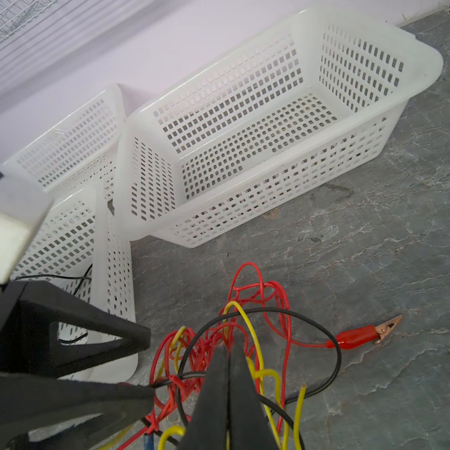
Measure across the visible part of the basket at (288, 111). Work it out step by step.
Actual size ~ 34.7 cm
Edges: (113, 197), (421, 43)
Apparent size = sqrt((421 - 113)**2 + (197 - 43)**2) = 344 px
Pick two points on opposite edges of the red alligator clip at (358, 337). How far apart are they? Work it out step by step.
Actual size ~ 4.8 cm
Edges: (338, 343), (395, 327)
Apparent size = sqrt((395 - 338)**2 + (343 - 327)**2) = 59 px
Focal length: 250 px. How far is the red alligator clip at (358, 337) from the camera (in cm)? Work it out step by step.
Distance = focal length * actual size / apparent size = 250 * 4.8 / 59 = 20.3 cm
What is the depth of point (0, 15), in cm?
34.3
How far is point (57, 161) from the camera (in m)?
0.614
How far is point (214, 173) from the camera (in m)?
0.410
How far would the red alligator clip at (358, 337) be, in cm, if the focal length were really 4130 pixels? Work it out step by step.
Distance = focal length * actual size / apparent size = 4130 * 4.8 / 59 = 336.0 cm
